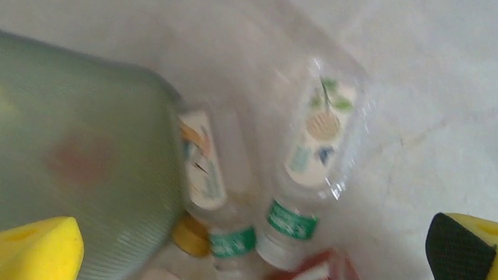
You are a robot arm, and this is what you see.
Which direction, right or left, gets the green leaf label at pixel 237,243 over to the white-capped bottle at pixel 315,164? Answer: right
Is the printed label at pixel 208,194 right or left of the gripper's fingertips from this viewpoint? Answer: left
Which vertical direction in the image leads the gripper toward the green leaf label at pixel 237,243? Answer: down
